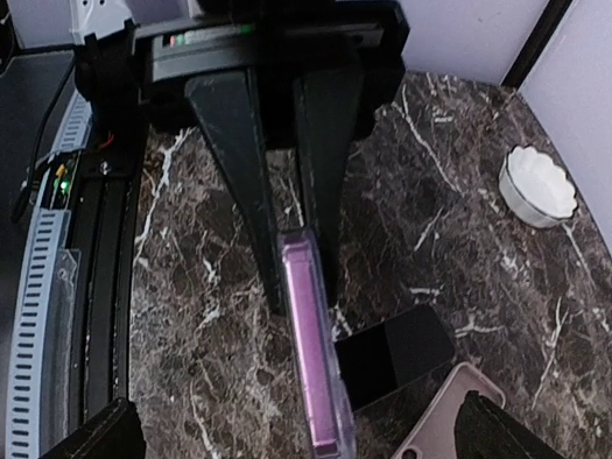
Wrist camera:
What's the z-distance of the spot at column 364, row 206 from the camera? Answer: 485 millimeters
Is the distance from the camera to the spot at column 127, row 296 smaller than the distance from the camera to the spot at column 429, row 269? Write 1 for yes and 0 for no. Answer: 1
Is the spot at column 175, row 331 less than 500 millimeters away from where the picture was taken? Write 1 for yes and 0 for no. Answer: 1
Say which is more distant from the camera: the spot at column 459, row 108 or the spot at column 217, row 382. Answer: The spot at column 459, row 108
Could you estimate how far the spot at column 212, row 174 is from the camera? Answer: 468 millimeters
